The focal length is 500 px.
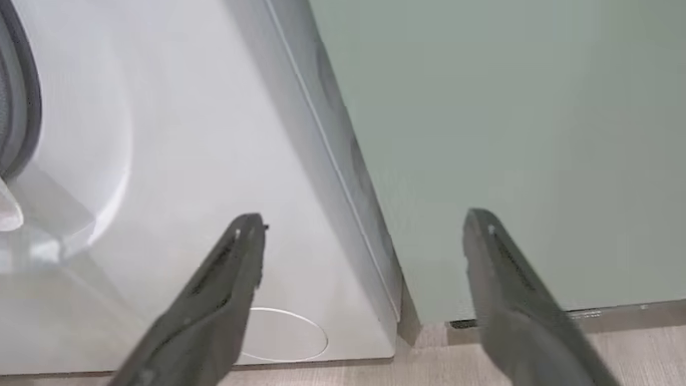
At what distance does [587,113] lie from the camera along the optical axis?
0.909 feet

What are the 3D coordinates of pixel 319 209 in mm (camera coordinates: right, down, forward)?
(-16, 11, 349)

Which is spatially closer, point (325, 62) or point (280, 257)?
point (325, 62)

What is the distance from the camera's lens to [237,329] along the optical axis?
0.283ft

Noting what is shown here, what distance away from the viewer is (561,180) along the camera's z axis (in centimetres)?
31.8

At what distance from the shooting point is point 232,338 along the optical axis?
0.085 metres

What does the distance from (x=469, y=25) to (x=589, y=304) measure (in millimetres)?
296

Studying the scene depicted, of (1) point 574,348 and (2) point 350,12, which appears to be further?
(2) point 350,12

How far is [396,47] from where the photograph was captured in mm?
257

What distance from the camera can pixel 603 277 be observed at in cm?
39.3

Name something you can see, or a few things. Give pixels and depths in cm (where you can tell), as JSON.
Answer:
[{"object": "grey rubber ring", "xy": [5, 46]}, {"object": "pale green cabinet", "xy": [622, 35], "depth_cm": 24.0}, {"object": "washing machine", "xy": [149, 35], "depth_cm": 25.9}]

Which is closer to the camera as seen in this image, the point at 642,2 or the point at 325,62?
the point at 642,2

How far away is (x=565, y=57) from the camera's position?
25.2 centimetres

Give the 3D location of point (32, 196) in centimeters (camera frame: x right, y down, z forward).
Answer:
(-25.5, 0.2, 40.6)

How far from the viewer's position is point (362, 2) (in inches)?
9.43

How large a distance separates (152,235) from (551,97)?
308mm

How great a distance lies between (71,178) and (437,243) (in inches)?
11.30

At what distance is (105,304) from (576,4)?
0.476m
